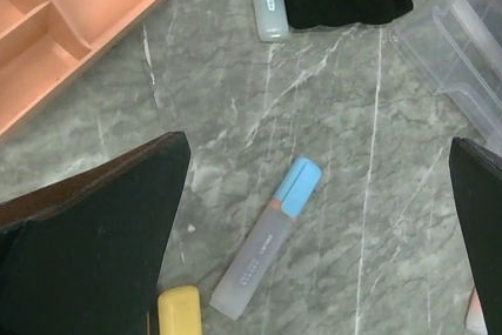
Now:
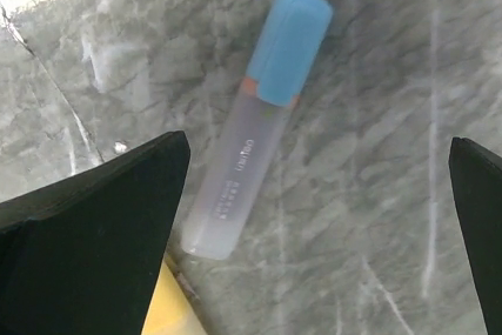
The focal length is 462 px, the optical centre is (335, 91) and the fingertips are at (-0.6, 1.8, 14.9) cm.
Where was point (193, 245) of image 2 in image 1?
[218, 302]
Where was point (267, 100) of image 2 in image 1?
[285, 212]
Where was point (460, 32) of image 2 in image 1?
[378, 204]
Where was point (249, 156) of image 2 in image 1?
[268, 246]
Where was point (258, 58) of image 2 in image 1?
[283, 188]
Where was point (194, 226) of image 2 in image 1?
[221, 289]
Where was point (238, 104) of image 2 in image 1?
[265, 214]
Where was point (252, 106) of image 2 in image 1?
[275, 215]
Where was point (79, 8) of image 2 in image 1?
[198, 143]
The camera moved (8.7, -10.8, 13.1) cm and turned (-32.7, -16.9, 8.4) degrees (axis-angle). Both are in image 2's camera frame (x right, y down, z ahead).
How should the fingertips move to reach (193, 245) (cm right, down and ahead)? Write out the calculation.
In image 1: (218, 302)
Lens distortion: small
Without the rotation = (218, 302) rotated by (32.7, 16.9, -8.4) degrees = (374, 26)
Shift in y = 26 - 245 = -219 px
Pixels from centre = 26 - 91 = -65 px
Depth = (focal length × move down - pixels from centre × move ahead) / shift = (462 × (-10.8) - (-65) × 13.1) / (-219) = (-4989.6 - (-851.5)) / (-219) = -4138.1 / (-219) = 18.9 cm
Right of the camera = (x - centre x) × depth / focal length = (193 - 335) × 18.9 / 462 = -5.8 cm
Down from the camera = (y - centre y) × depth / focal length = (245 - 91) × 18.9 / 462 = 6.3 cm
From the fingertips = (right, down, depth) - fingertips = (-5.8, 6.3, 18.9) - (-0.6, 1.8, 14.9) = (-5.2, 4.5, 4.0) cm
Between the fingers? no
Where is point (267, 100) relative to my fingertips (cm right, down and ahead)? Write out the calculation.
In image 1: (285, 212)
Lens distortion: small
Without the rotation = (285, 212) rotated by (32.7, 16.9, -8.4) degrees = (425, -65)
Shift in y = -65 - 100 = -165 px
Pixels from centre = -65 - 91 = -156 px
Depth = (focal length × move down - pixels from centre × move ahead) / shift = (462 × (-10.8) - (-156) × 13.1) / (-165) = (-4989.6 - (-2043.6)) / (-165) = -2946 / (-165) = 17.9 cm
Right of the camera = (x - centre x) × depth / focal length = (267 - 335) × 17.9 / 462 = -2.6 cm
Down from the camera = (y - centre y) × depth / focal length = (100 - 91) × 17.9 / 462 = 0.3 cm
From the fingertips = (right, down, depth) - fingertips = (-2.6, 0.3, 17.9) - (-0.6, 1.8, 14.9) = (-2.0, -1.5, 3.0) cm
Between the fingers? no
